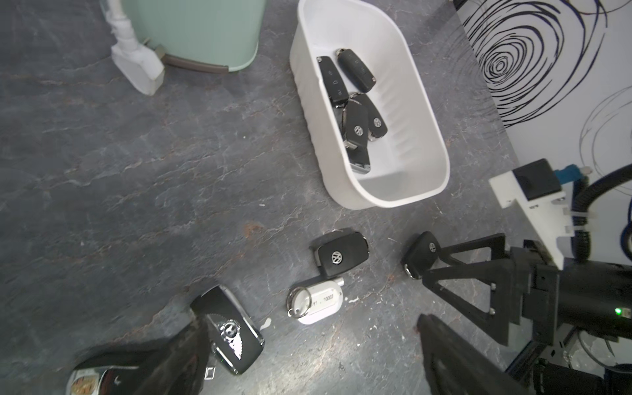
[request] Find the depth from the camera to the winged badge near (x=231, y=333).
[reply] 6.8 inches.
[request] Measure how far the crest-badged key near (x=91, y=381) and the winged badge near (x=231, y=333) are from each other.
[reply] 3.3 inches.
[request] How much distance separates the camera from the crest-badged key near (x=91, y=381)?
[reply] 5.5 inches.
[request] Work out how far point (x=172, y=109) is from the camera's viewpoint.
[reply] 8.4 inches.
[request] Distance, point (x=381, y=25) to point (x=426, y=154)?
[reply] 7.0 inches.
